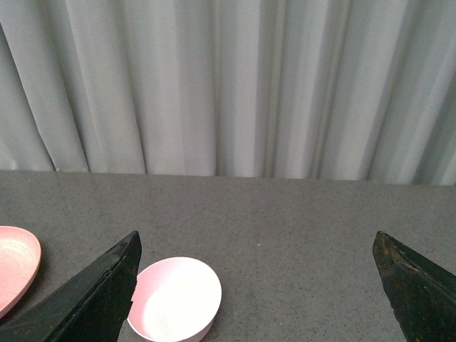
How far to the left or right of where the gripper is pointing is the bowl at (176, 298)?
Left 3.3 in
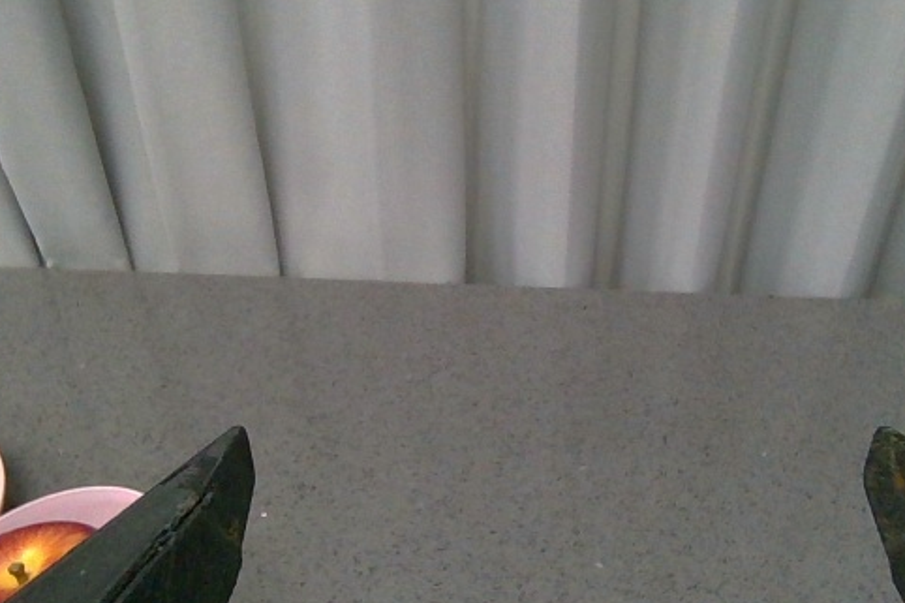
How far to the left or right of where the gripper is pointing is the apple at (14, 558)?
Left 9.4 in
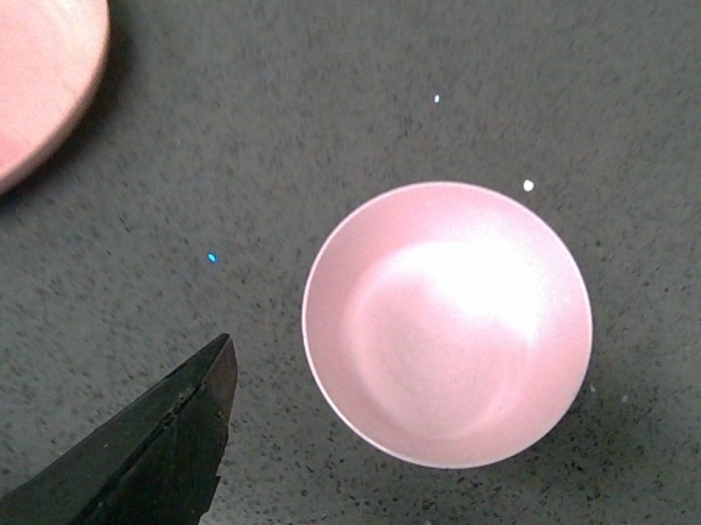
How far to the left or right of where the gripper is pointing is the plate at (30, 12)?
Left 9.3 in
